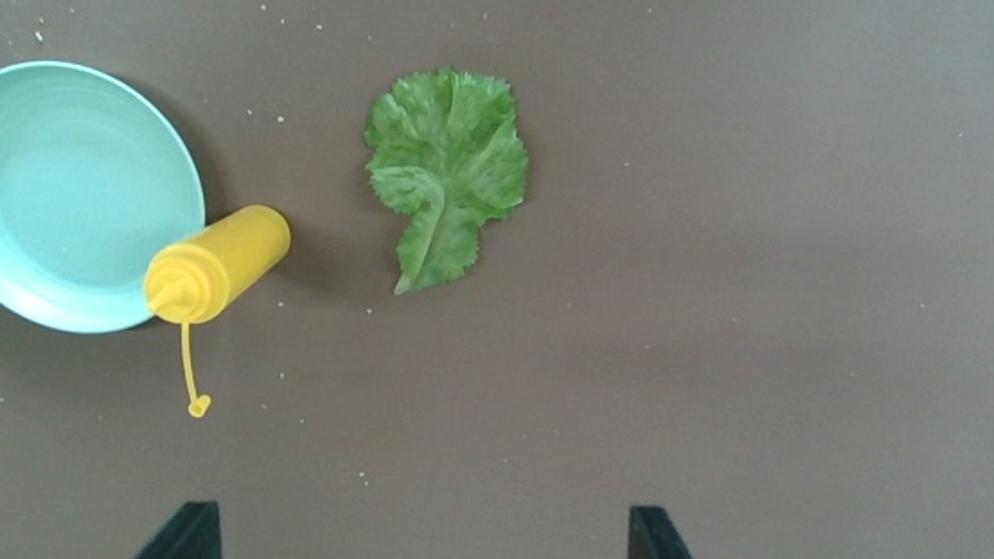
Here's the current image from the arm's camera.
With pixel columns counted from the left edge, is the centre column minus the yellow squeeze bottle at (198, 274)'s column negative or positive? Answer: positive
Would pulling the yellow squeeze bottle at (198, 274) toward the lettuce leaf at (450, 159) mean dragging it to the right in the image? Answer: yes
